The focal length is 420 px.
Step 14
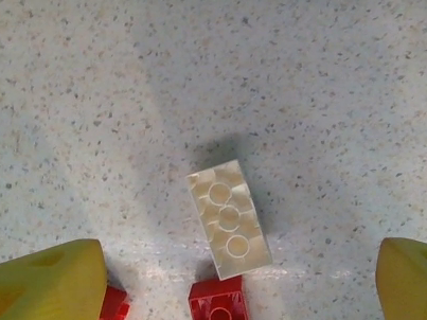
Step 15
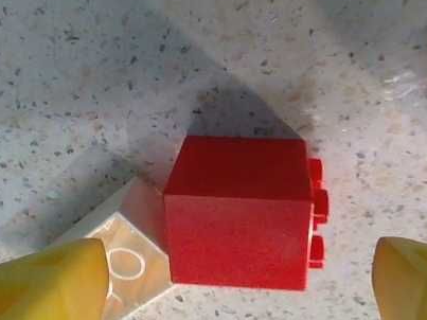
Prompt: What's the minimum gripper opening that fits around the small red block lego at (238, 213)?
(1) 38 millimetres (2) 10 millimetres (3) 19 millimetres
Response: 1

